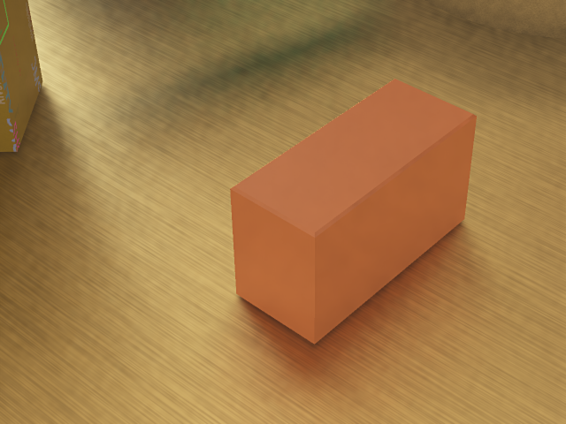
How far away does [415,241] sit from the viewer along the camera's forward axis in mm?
414

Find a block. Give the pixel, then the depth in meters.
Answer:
(350, 207), 0.366 meters

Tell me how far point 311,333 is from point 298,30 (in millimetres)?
219

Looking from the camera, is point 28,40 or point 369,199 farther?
point 28,40

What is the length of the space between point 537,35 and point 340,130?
193 millimetres

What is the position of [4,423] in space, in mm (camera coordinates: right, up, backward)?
(-93, -71, -364)

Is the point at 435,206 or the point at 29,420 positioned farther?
the point at 435,206

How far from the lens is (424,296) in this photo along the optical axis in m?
0.407

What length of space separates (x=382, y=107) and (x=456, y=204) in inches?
1.99

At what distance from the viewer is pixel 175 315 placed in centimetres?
40.2

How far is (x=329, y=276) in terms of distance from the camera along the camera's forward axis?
1.229 feet

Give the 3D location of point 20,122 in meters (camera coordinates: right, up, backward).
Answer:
(-0.116, 0.040, -0.485)

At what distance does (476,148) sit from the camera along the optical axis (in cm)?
47.7

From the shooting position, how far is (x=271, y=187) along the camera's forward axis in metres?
0.375

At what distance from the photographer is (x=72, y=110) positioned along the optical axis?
19.87 inches

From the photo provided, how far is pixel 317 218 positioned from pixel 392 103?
7.3 cm

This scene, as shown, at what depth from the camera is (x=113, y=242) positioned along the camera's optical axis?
1.422ft

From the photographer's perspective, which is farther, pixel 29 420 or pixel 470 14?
pixel 470 14
